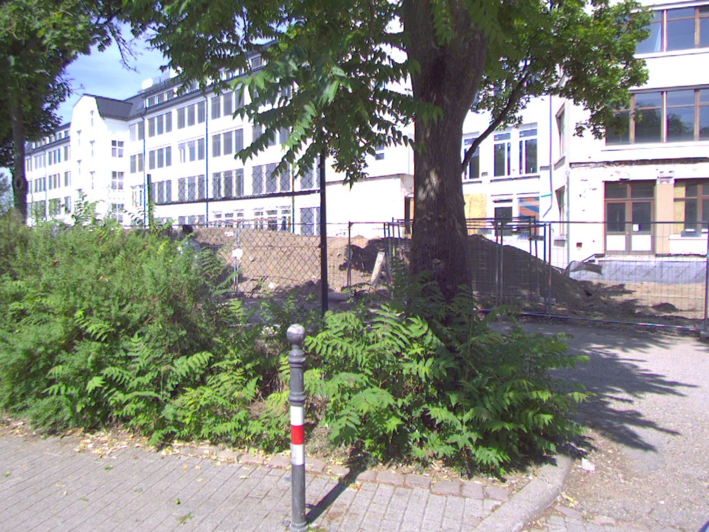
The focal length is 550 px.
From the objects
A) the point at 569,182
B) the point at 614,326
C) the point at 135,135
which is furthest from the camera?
the point at 135,135

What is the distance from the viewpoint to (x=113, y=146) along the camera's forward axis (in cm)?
6648

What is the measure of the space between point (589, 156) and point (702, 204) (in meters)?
5.33

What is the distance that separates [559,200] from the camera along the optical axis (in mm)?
33303

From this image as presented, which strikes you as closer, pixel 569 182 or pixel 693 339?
pixel 693 339

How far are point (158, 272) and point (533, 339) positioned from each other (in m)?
7.13

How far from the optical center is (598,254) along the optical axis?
2857 centimetres

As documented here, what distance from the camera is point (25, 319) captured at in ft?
14.6

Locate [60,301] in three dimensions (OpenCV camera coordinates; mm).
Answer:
(-2435, 289, 4312)

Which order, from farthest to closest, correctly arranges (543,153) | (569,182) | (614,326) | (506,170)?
(506,170) → (543,153) → (569,182) → (614,326)

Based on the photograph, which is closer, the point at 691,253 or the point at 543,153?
the point at 691,253

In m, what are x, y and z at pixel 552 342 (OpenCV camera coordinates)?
(3.14, 1.17, 9.34)

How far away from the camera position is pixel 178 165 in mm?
60205

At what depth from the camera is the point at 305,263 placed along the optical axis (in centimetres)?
1655

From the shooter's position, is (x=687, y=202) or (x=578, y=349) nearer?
(x=578, y=349)

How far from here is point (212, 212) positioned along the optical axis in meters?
56.7

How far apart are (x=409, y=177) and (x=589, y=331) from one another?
2836 cm

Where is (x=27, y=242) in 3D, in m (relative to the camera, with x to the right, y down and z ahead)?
(-3.47, -0.24, 5.46)

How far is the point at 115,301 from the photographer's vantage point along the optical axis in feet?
15.1

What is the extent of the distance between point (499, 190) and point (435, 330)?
28.3 metres

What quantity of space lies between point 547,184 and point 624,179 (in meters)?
6.69

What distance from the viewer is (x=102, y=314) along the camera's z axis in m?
4.35

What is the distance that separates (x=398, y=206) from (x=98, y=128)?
45969 millimetres
